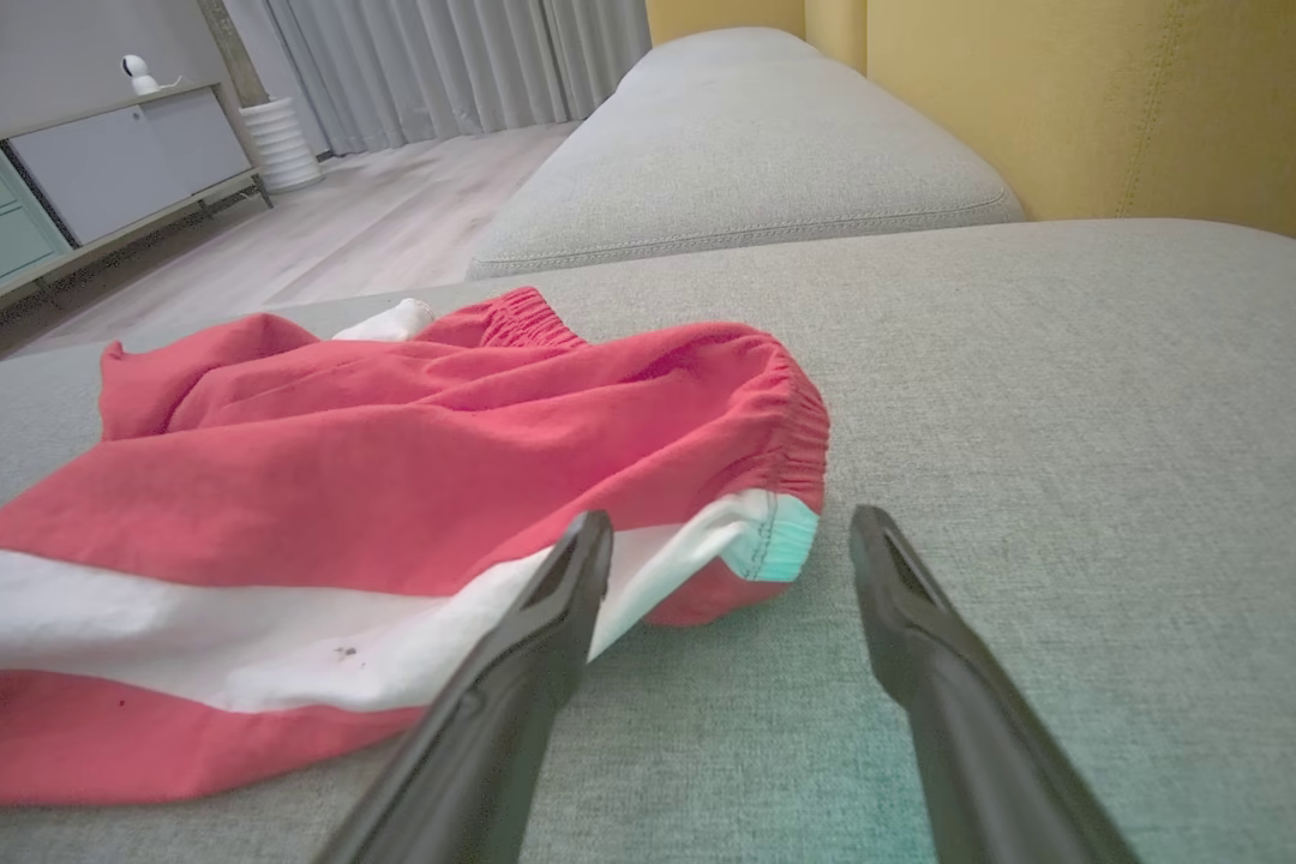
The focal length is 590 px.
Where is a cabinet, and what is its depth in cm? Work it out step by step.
Pixel: (108, 168)
Opposite edges: (112, 110), (150, 215)
Apparent size = √((150 − 112)² + (215 − 110)²) = 112 px
Actual size ≈ 33.4 cm
Depth = focal length × actual size ÷ apparent size = 590 × 33.4 ÷ 112 = 175.9 cm
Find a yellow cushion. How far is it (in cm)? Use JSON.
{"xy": [1153, 97], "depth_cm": 42.5}
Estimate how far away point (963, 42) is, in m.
0.715
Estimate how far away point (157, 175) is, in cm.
196.9
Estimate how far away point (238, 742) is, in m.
0.138
